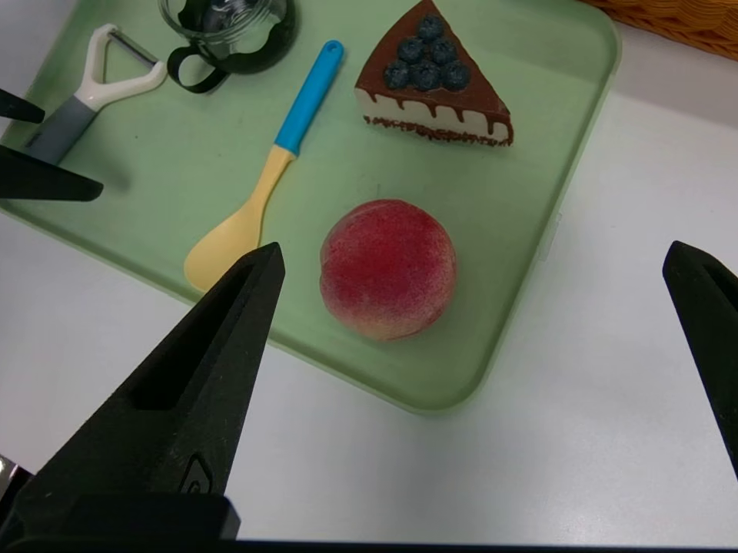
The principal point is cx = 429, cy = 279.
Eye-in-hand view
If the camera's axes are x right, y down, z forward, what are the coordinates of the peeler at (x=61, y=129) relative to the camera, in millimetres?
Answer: (-254, -104, 341)
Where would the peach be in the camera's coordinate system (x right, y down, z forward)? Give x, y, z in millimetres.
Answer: (-18, -12, 234)
